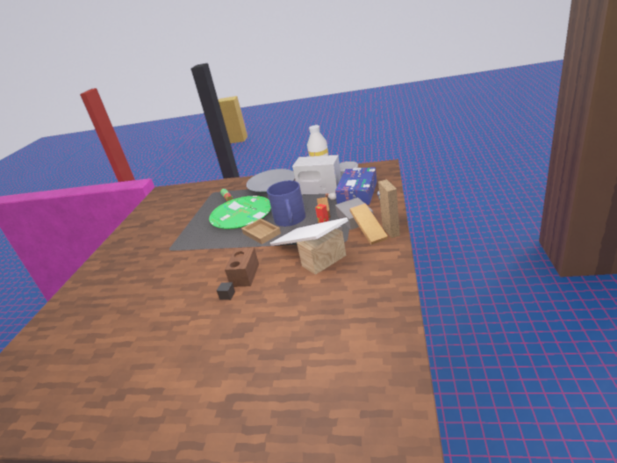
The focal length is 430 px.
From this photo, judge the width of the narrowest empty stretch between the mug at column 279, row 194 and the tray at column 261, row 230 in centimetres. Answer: 2.1
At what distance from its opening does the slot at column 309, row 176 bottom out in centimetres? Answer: 1.2
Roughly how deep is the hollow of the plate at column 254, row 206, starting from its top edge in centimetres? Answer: 1.1
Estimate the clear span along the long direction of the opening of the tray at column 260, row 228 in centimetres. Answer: 7.9
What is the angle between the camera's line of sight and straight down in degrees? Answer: 59
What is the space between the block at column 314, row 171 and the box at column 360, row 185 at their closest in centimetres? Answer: 1.5
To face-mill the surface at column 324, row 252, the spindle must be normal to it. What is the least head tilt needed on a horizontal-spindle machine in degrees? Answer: 0
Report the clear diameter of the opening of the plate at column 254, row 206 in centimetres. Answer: 17.7
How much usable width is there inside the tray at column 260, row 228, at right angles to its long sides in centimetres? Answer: 5.2
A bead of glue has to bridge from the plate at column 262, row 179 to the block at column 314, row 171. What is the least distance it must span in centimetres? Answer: 2.9
